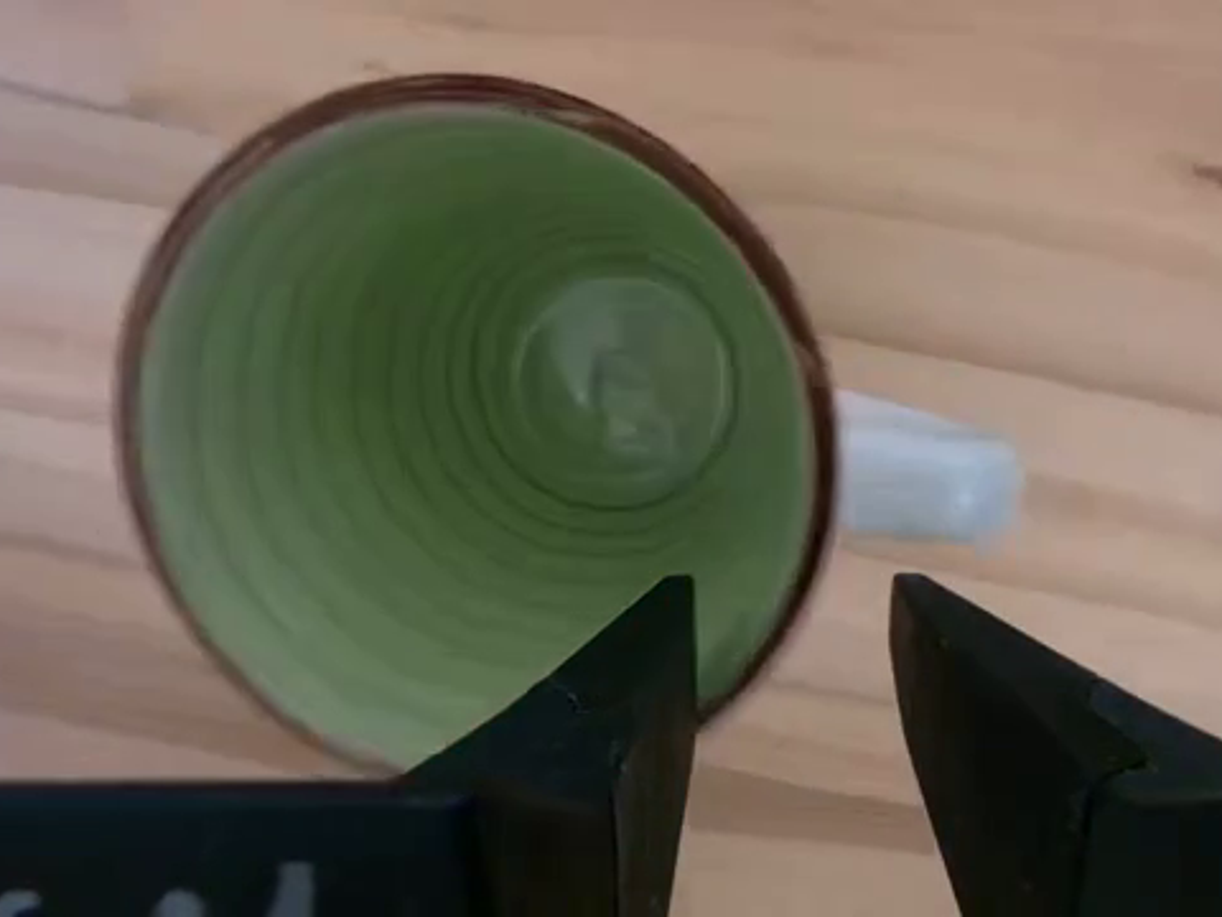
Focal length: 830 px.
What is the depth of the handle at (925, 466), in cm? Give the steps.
True span ≈ 3.2 cm
Edge pixels: (917, 538), (932, 414)
Span in pixels = √((932 − 917)² + (538 − 414)²) = 125 px
Depth = focal length × true span / span in pixels = 830 × 3.2 / 125 = 21.2 cm
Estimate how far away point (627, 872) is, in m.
0.067
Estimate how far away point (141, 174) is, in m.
0.213
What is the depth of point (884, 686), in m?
0.223
